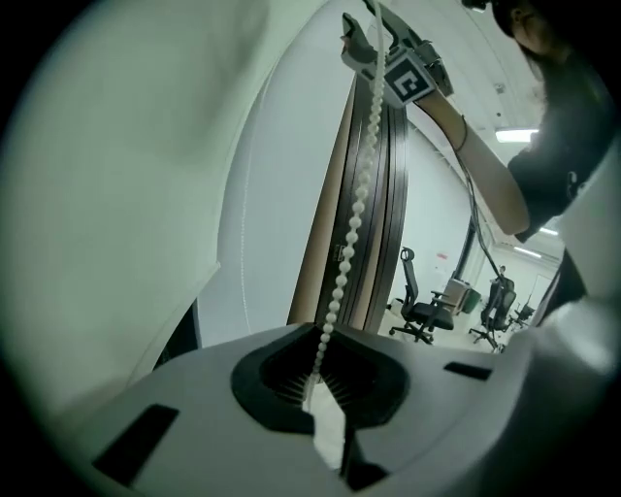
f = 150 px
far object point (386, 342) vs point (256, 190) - Point (256, 190).
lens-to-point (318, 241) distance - 42.0 centimetres.
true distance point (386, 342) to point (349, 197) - 42.5 centimetres.
